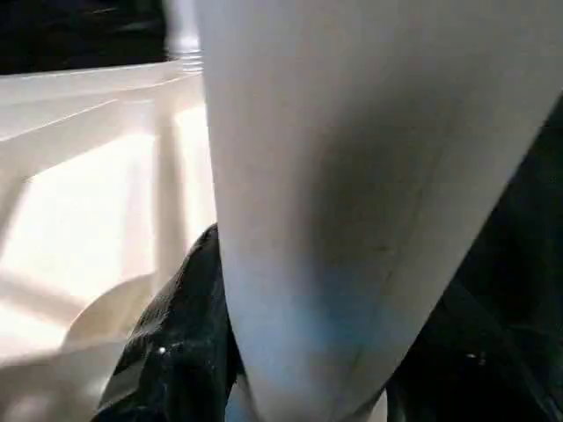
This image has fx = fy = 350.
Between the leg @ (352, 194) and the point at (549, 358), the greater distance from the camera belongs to the point at (549, 358).
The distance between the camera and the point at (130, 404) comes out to 2.0 inches.
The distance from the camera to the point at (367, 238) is 1.9 inches.
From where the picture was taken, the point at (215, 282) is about 2.9 inches away.
